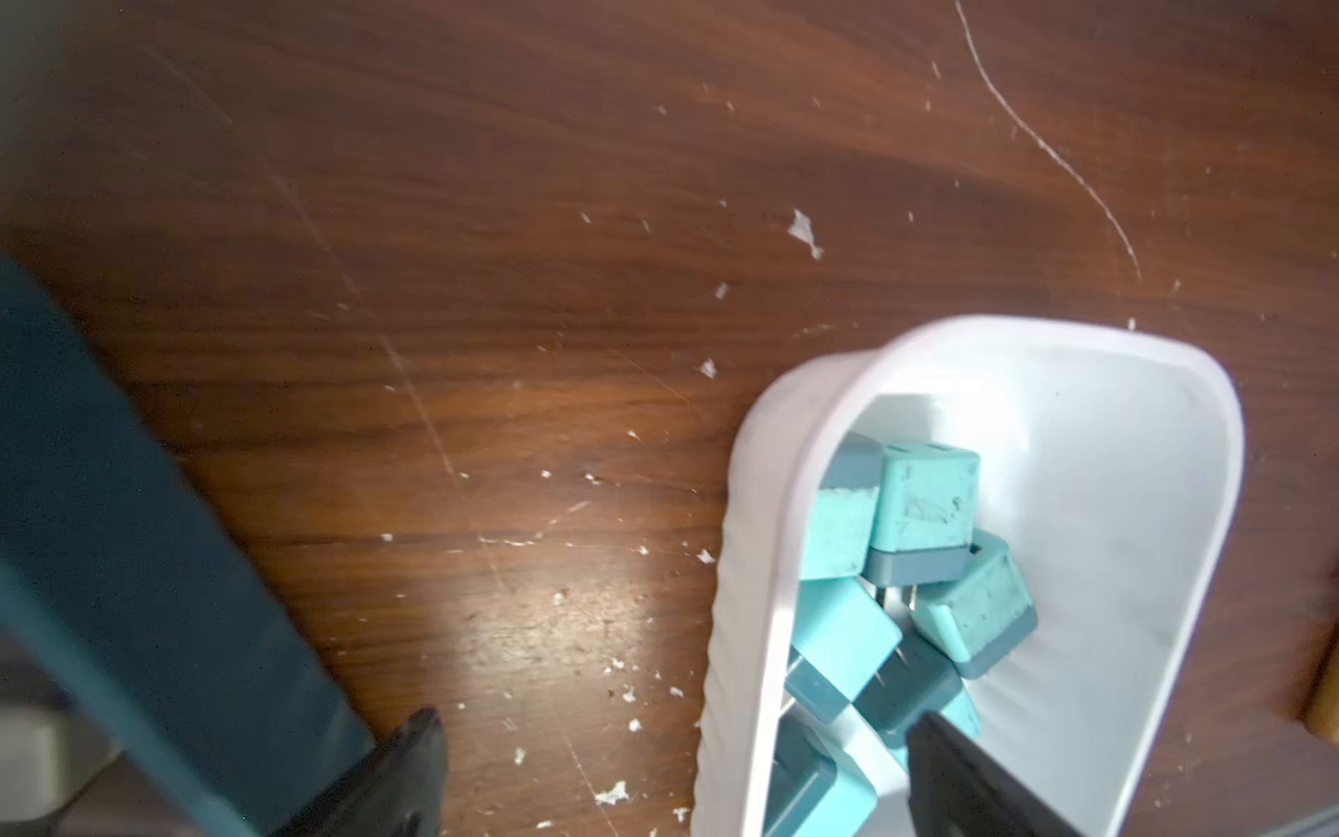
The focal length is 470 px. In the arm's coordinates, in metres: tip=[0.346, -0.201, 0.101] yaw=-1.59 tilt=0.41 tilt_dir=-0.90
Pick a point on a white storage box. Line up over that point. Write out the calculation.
White storage box: pixel (1099, 416)
Where the gripper would land: (601, 537)
Offset right in the picture ≈ 0.176 m
Offset up in the picture ≈ 0.037 m
Picture right, in the arm's axes = (cos(yaw), sin(yaw)) = (cos(-1.59), sin(-1.59)) = (-0.019, -1.000)
Picture up, in the arm's axes = (-sin(yaw), cos(yaw)) = (1.000, -0.019)
Move = offset right × picture right + offset up × picture up = 0.176 × (-0.019, -1.000) + 0.037 × (1.000, -0.019) = (0.034, -0.177) m
Goal = tip + move = (0.346, -0.201) + (0.034, -0.177) = (0.380, -0.378) m
Distance to move = √(0.034² + (-0.177)²) = 0.180 m
Lined up already (within 0.02 m)? 0.180 ≥ 0.02, so no
